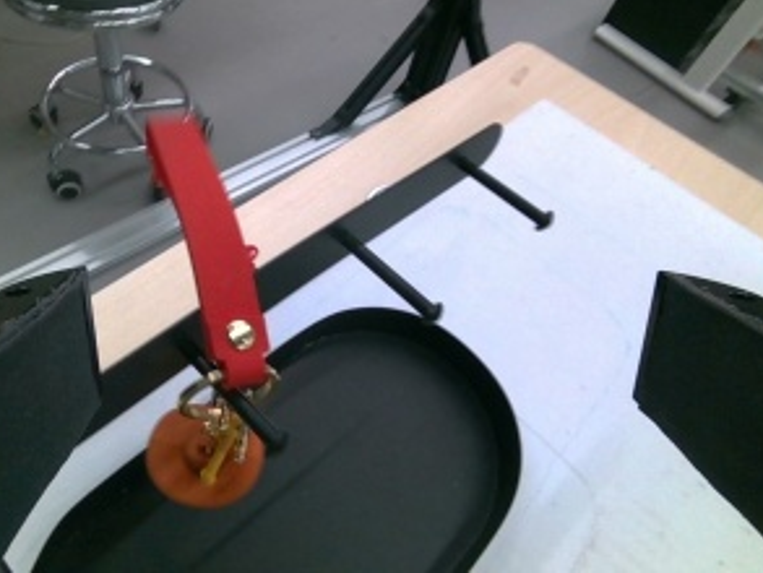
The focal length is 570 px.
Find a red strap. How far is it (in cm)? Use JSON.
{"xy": [180, 157], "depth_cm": 18.0}
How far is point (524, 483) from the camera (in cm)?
34.0
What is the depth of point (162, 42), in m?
1.59
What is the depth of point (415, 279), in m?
0.42
